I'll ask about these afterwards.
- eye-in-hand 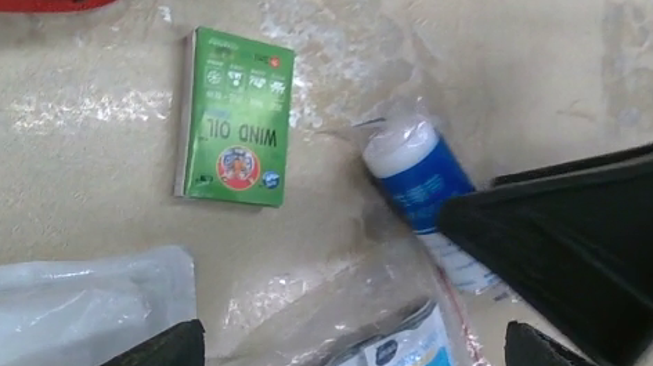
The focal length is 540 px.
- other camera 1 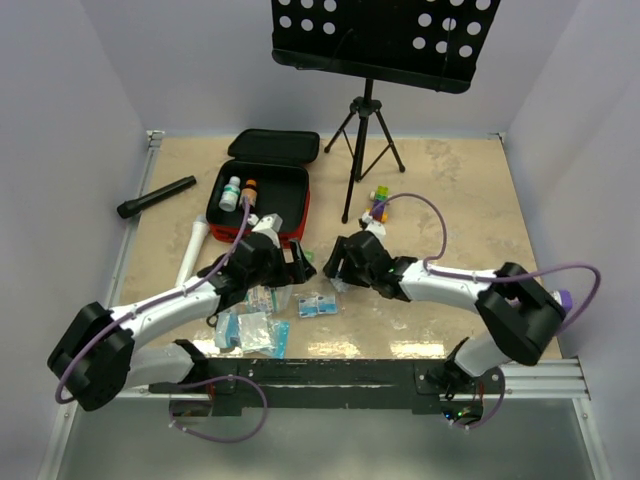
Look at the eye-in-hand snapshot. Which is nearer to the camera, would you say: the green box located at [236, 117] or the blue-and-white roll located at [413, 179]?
It looks like the green box is nearer.
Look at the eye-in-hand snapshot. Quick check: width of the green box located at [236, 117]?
My estimate is 0.036 m.
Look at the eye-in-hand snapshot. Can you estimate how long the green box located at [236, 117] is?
Somewhere around 0.056 m.
